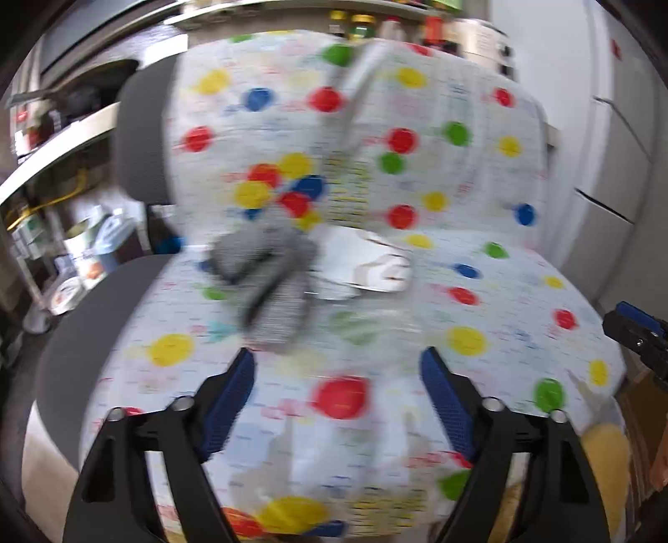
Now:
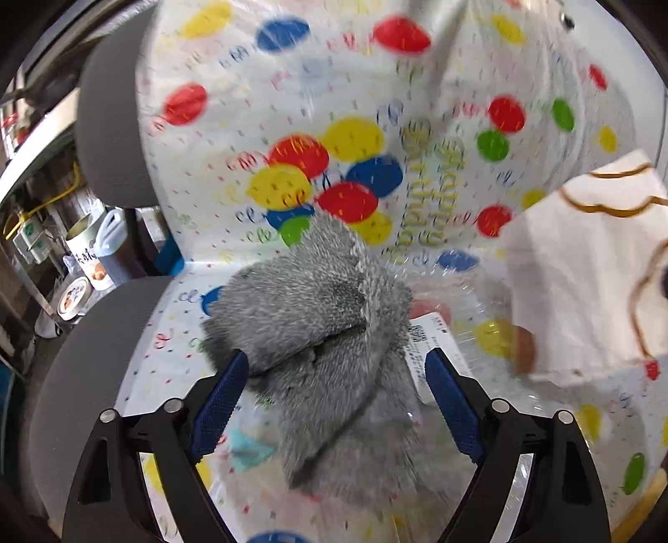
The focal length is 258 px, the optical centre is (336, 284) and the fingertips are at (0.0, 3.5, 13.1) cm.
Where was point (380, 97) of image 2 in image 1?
[312, 140]
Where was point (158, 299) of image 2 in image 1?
[163, 264]
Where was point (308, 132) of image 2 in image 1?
[271, 161]
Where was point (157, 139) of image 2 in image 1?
[176, 158]
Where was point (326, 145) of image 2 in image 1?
[281, 169]
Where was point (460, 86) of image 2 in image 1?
[366, 126]
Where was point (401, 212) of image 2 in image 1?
[327, 211]
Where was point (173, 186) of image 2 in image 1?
[184, 190]
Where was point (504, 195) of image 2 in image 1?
[405, 196]
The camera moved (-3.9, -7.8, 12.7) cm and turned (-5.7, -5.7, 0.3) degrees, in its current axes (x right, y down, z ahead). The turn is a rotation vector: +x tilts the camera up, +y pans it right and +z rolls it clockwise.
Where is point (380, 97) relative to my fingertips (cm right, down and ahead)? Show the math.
Same point in image 1: (312, 140)
Lens distortion: too large to triangulate
Depth ~ 15.6 cm
Right of the camera ~ 3.3 cm
Down from the camera ~ -14.2 cm
Offset = (right, down, depth) - fingertips = (3.3, -14.2, 15.6) - (0.0, 3.5, 13.1) = (3.3, -17.7, 2.5) cm
Between the fingers? no
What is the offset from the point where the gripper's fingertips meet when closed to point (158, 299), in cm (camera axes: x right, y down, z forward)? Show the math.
Same point in image 1: (163, 264)
Lens distortion: too large to triangulate
Depth ~ 22.8 cm
Right of the camera ~ -19.1 cm
Down from the camera ~ 1.6 cm
Offset = (right, down, depth) - fingertips = (-19.1, 1.6, 22.8) - (0.0, 3.5, 13.1) = (-19.1, -1.9, 9.7) cm
Between the fingers? no
